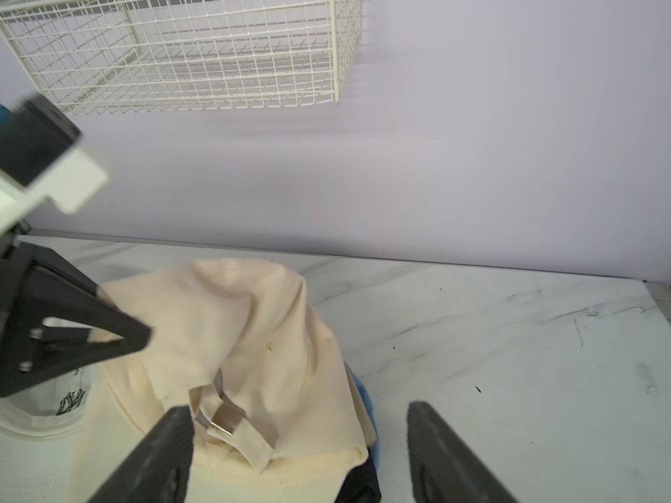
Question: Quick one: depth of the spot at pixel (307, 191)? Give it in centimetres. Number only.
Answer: 50.8

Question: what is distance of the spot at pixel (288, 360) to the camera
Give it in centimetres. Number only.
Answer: 27.3

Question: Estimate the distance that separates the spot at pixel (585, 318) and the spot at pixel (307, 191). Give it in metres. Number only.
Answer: 0.399

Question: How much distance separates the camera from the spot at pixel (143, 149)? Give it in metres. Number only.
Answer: 0.491

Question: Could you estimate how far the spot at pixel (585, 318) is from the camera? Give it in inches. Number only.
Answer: 19.1

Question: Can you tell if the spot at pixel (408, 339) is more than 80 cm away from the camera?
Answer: no

